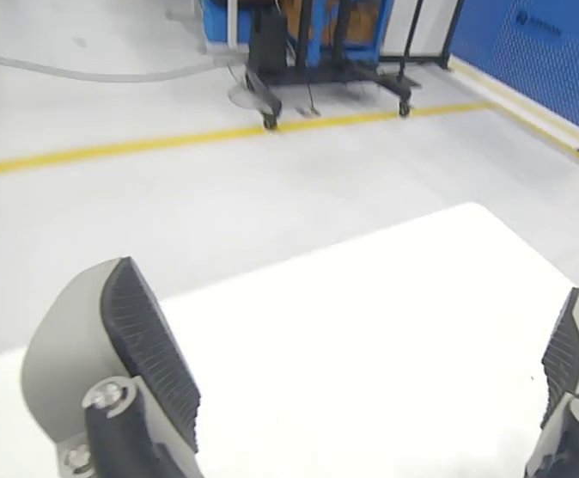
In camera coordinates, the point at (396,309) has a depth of 1.7 feet.
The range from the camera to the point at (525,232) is 6.1 feet.
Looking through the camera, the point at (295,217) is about 5.7 feet away.
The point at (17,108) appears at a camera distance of 6.9 feet.
